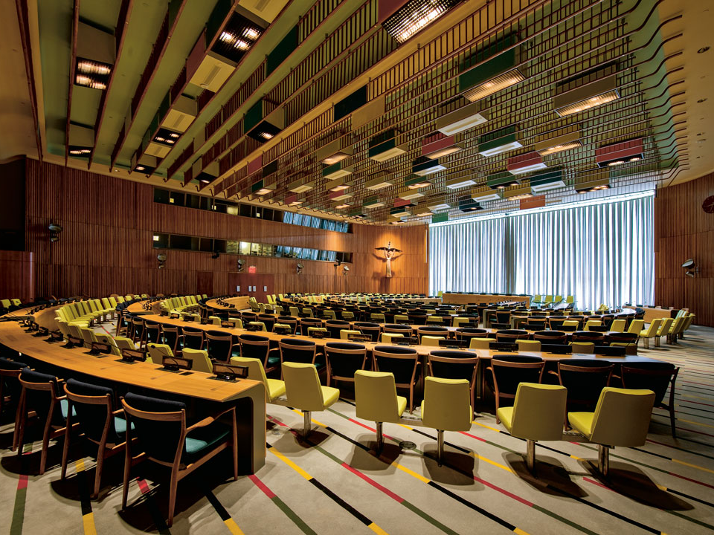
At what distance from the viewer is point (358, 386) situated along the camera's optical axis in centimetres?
338

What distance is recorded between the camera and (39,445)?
355cm

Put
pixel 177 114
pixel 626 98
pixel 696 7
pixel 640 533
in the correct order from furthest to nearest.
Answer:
pixel 177 114 → pixel 626 98 → pixel 696 7 → pixel 640 533

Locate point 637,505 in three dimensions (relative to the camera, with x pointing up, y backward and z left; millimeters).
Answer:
(-1817, -2558, -2139)

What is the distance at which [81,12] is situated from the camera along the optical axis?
6.39 m

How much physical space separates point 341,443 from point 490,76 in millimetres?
6411

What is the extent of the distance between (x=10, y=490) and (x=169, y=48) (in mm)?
7952

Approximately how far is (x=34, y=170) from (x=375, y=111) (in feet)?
45.2

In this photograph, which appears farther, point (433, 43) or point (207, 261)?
point (207, 261)

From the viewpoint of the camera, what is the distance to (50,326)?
26.5 feet

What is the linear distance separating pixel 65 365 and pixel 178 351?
241cm

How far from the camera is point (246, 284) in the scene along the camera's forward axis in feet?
64.2

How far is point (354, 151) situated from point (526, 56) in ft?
20.2

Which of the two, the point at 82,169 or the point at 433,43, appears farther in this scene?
the point at 82,169

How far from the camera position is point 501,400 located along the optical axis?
4.34 m

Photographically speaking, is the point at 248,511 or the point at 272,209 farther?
the point at 272,209

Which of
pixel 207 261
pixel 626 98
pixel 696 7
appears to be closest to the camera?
pixel 696 7

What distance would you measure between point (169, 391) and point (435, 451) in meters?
2.51

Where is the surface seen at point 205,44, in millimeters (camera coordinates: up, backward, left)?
(3913, -6116, 2636)

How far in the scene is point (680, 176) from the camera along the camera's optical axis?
12969 millimetres

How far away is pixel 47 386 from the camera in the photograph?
279cm

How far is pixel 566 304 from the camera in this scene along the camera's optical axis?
18.2 m

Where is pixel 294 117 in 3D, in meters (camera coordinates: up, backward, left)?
(3.78, -8.71, 1.56)
